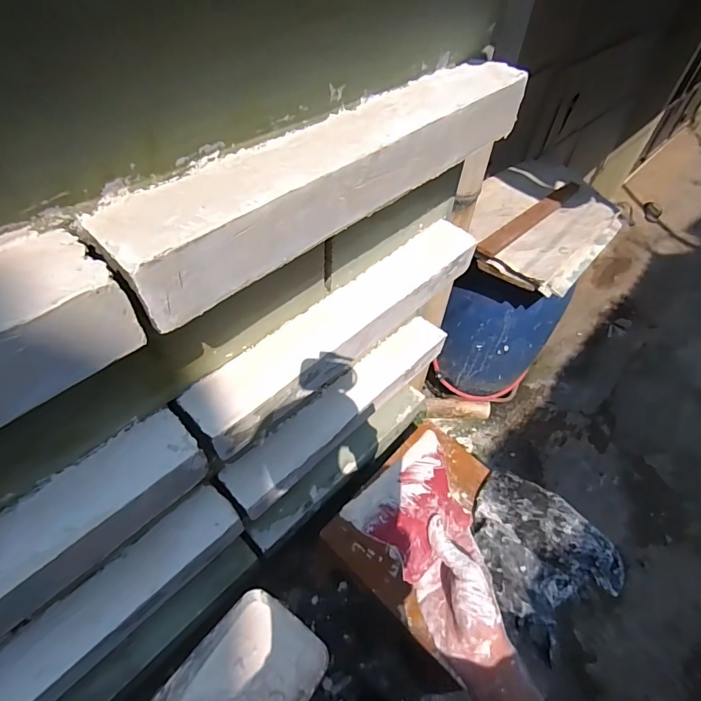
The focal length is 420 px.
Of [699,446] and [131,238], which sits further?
[699,446]

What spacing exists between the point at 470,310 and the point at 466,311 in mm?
13

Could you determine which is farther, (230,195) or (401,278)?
(401,278)

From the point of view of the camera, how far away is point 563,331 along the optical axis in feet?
7.307

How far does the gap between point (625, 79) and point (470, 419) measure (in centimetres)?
171.1

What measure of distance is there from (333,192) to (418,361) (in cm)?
62.5

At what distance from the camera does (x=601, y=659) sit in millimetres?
1301

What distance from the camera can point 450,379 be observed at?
1.699 m

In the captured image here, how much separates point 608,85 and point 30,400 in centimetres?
243.1

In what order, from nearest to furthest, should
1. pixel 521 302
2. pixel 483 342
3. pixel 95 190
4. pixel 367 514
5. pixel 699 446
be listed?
pixel 95 190 → pixel 367 514 → pixel 521 302 → pixel 483 342 → pixel 699 446

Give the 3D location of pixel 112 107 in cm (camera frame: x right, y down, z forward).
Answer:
(-18.5, -18.9, 32.9)

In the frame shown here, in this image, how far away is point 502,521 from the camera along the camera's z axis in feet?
3.586

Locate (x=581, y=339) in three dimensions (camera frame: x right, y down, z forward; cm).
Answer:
(119.2, -5.8, 218.5)

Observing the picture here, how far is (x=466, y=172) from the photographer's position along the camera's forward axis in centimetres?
87.5

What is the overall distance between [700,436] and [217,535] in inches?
75.31

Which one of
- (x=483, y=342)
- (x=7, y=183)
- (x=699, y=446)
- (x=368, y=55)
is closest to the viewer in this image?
(x=7, y=183)

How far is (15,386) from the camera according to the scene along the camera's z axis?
314mm

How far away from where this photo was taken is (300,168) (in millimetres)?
415

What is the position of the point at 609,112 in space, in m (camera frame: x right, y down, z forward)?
(1.267, -1.164, 2.073)

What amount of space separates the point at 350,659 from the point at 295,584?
10.52 inches

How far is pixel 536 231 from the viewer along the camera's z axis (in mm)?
1217

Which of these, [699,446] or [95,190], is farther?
[699,446]

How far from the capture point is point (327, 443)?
0.860 meters
